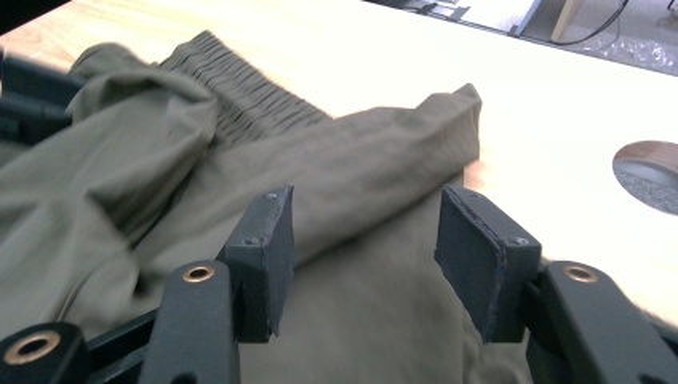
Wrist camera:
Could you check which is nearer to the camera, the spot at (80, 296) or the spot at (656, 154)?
the spot at (80, 296)
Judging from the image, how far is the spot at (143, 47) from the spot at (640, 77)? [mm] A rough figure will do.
384 mm
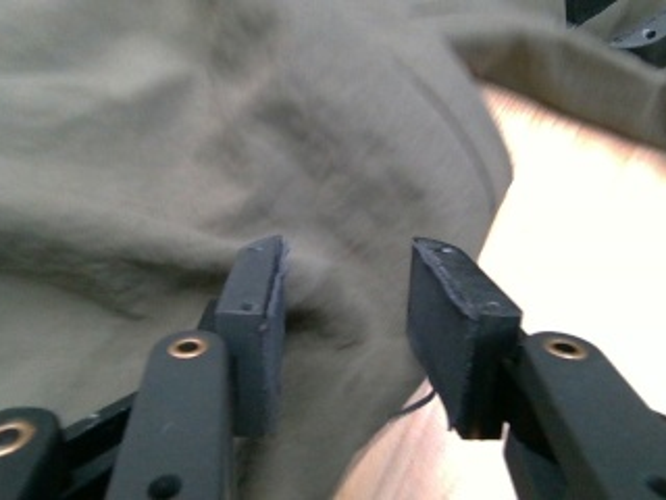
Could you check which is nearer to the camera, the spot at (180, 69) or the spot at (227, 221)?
the spot at (227, 221)
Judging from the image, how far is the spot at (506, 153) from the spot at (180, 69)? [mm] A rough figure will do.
119 mm
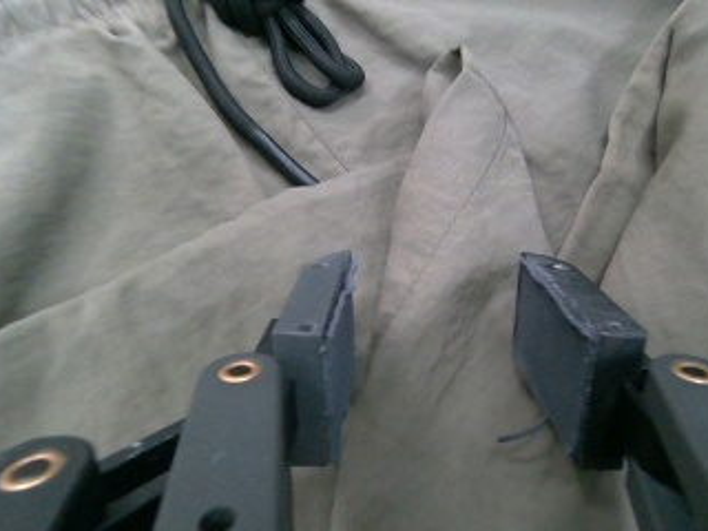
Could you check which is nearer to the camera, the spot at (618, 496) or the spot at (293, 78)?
the spot at (618, 496)
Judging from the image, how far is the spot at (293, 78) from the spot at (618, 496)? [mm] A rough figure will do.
144 mm
